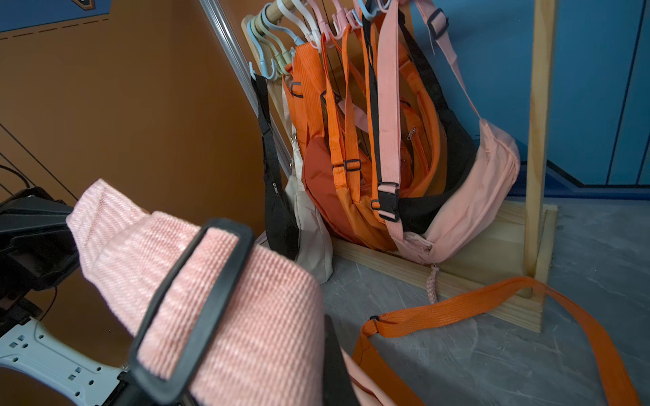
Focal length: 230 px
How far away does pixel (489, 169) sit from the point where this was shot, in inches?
15.2 in
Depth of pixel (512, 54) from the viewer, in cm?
45.0 cm
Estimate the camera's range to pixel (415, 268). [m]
0.467 m
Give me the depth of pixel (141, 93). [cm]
66.0 cm
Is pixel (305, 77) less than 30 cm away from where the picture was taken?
no
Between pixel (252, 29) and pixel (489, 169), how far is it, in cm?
56.4 cm
